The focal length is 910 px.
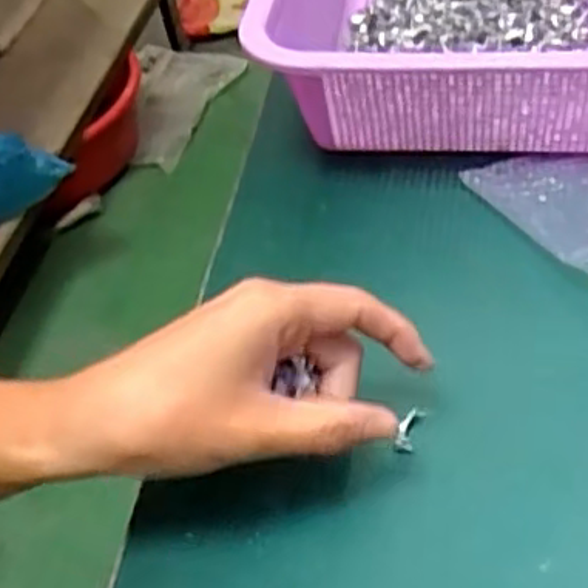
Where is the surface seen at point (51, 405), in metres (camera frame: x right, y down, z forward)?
(-0.081, 0.037, 0.315)

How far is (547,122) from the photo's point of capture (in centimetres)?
47.5

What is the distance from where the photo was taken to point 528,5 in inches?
21.49

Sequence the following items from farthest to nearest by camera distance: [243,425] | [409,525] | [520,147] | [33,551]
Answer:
[33,551], [520,147], [409,525], [243,425]

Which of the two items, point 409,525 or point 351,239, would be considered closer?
point 409,525

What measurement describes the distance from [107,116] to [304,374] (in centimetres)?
135.0

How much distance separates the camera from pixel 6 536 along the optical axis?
1.175 m

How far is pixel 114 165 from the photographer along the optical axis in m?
1.649

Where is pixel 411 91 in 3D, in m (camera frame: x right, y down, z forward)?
(0.063, -0.108, 0.476)

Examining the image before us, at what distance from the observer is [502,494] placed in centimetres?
34.5

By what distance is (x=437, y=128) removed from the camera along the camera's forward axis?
19.50 inches

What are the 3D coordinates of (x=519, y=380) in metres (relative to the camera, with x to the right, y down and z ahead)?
(0.095, 0.036, 0.377)

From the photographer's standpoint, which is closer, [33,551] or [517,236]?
[517,236]

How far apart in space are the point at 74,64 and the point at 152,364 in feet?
4.479

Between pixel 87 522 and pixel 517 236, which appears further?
pixel 87 522

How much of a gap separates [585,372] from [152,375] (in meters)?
0.182

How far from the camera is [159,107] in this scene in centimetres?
175.4

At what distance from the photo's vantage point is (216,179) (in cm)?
163.6

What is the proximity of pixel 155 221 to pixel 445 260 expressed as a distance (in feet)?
3.986

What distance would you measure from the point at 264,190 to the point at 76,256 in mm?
1189

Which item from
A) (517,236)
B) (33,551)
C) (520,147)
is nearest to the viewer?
(517,236)

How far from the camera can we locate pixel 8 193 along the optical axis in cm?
124.4

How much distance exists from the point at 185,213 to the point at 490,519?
1328mm
